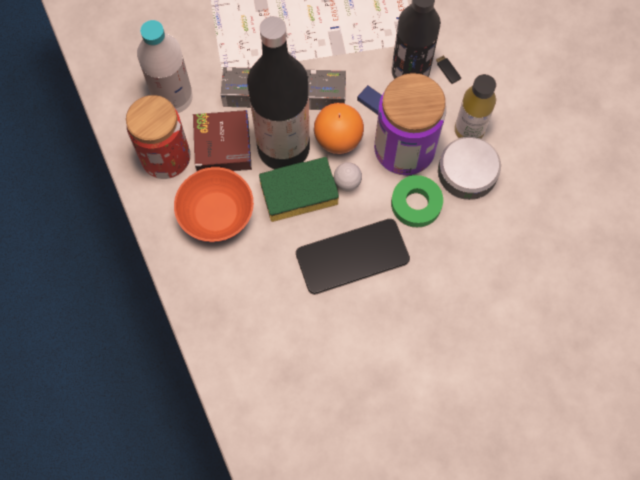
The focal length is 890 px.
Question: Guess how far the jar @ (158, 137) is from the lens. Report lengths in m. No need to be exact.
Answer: roughly 1.1m

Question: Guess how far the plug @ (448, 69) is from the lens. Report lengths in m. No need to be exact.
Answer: roughly 1.3m

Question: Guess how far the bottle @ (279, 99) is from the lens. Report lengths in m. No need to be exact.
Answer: roughly 1.1m

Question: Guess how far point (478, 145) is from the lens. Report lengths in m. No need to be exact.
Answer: roughly 1.2m

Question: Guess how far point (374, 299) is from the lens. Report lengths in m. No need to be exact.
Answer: roughly 1.2m

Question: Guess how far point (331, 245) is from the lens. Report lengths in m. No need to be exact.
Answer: roughly 1.2m

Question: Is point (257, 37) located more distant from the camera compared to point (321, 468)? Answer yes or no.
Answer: yes

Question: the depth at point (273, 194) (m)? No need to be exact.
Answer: roughly 1.2m

